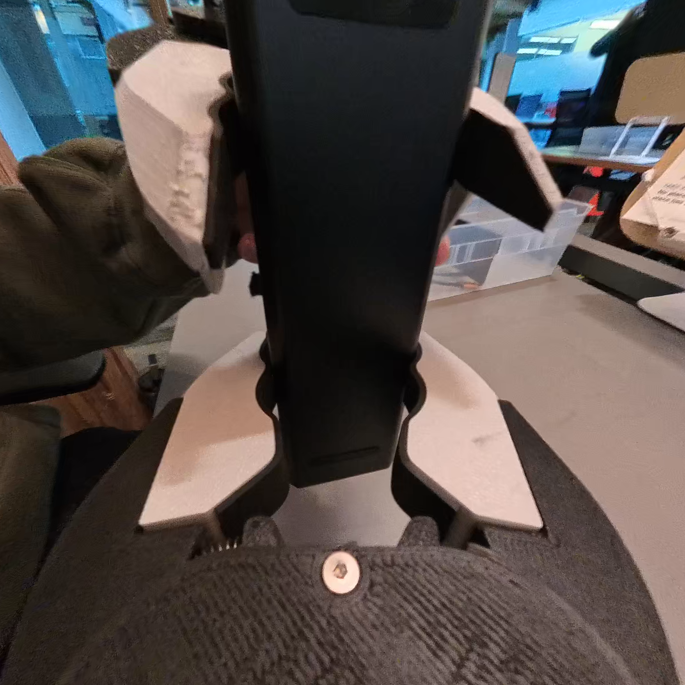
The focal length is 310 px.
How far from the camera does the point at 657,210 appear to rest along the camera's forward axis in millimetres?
343

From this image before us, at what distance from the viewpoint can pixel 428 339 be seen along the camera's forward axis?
0.391 feet

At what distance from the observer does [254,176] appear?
0.070 m

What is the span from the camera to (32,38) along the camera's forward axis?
3.634 meters

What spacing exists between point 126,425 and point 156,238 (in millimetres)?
924

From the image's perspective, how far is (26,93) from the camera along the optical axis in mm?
3717

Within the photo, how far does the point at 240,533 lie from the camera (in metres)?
0.067

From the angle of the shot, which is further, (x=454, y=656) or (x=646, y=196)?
(x=646, y=196)

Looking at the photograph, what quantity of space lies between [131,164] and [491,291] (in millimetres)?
471

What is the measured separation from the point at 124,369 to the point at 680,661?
1.101m

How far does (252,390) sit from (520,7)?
7800mm

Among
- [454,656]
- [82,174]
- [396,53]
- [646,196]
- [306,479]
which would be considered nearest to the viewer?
[454,656]

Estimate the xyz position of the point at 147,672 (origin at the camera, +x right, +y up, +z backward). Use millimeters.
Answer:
(-25, -42, -39)

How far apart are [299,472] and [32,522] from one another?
0.241m

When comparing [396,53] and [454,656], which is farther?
[396,53]

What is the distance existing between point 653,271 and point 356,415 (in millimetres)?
642

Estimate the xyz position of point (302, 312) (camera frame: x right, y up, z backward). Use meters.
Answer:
(-0.011, 0.008, -0.086)

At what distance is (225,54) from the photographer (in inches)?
3.64

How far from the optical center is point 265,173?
6.7 cm

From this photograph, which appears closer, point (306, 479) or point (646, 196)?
point (306, 479)

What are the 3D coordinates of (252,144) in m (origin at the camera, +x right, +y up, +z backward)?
(-0.018, 0.040, -0.066)

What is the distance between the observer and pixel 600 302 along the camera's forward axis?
42.8cm

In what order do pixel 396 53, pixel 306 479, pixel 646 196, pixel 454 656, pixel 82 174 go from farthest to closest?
pixel 646 196 > pixel 82 174 > pixel 306 479 > pixel 396 53 > pixel 454 656
